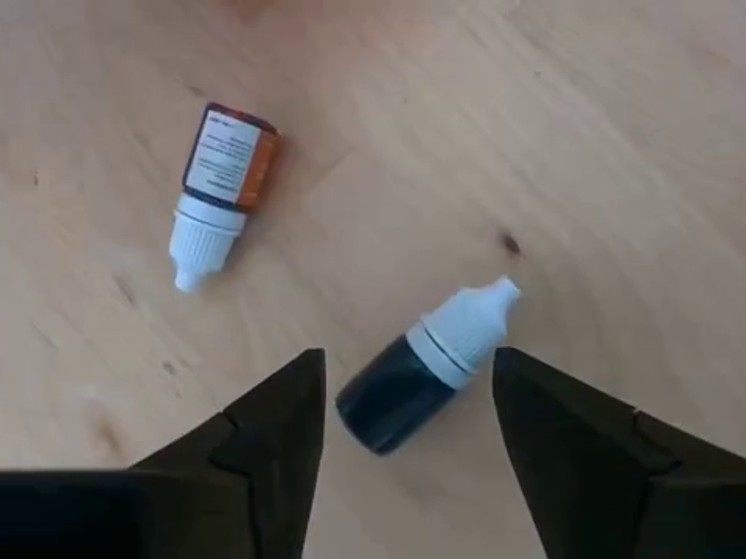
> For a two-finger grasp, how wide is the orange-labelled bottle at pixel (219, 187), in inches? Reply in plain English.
The orange-labelled bottle at pixel (219, 187) has a width of 0.7 in.
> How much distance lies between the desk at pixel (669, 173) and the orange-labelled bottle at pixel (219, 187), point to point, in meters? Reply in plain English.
Between the desk at pixel (669, 173) and the orange-labelled bottle at pixel (219, 187), the distance is 0.104 m.
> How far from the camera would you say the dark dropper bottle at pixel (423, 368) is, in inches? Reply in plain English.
The distance between the lens and the dark dropper bottle at pixel (423, 368) is 4.3 in.
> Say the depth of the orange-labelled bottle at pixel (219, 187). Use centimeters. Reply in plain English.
The z-distance from the camera to the orange-labelled bottle at pixel (219, 187) is 12.5 cm.
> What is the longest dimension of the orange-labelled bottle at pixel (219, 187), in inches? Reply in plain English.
Measured end to end, the orange-labelled bottle at pixel (219, 187) is approximately 2.0 in.
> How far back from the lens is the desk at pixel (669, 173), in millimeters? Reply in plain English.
The desk at pixel (669, 173) is at a depth of 110 mm.
